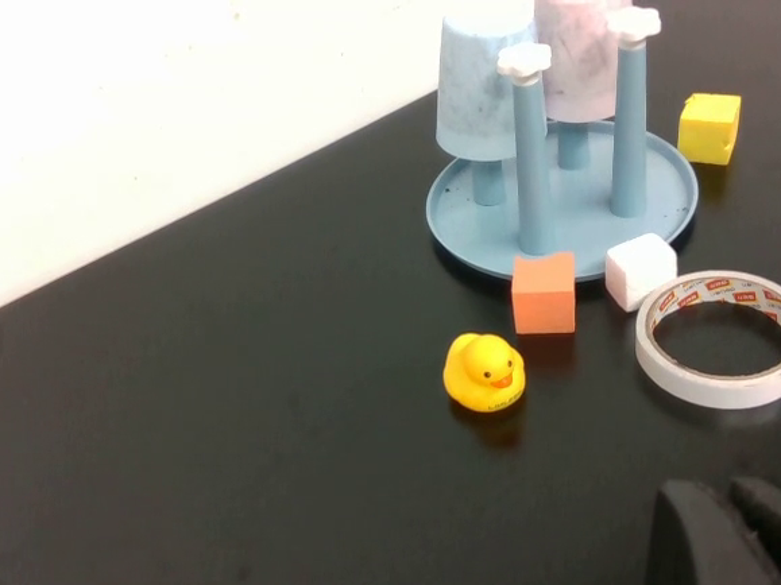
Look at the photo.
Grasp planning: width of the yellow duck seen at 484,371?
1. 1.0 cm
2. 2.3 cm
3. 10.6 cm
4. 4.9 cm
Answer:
4
